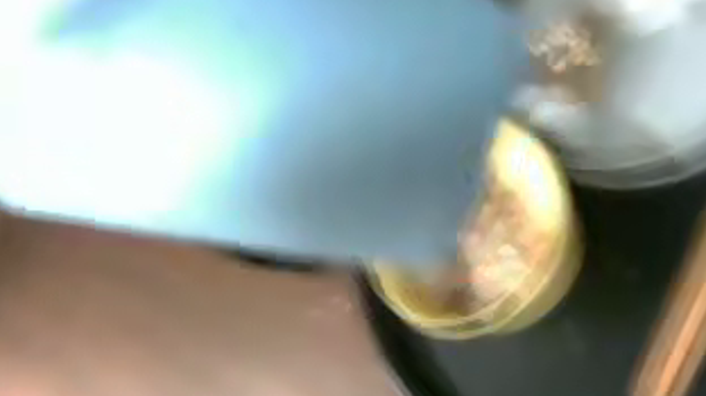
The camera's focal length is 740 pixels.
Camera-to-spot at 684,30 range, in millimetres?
397
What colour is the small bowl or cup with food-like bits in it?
Yellow
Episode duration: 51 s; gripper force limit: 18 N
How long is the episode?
The episode lasts 51 seconds.
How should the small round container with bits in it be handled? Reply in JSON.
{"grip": "gently by the rim or sides", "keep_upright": true, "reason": "the contents could spill"}
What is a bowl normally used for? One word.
Holding
